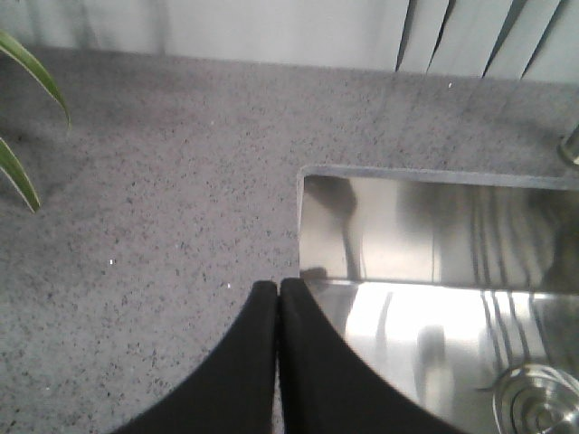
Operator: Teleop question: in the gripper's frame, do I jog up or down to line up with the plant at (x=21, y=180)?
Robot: down
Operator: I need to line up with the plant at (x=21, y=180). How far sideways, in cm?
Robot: 20.3 centimeters to the left
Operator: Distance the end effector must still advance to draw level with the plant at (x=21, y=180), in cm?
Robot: 24.0 centimeters
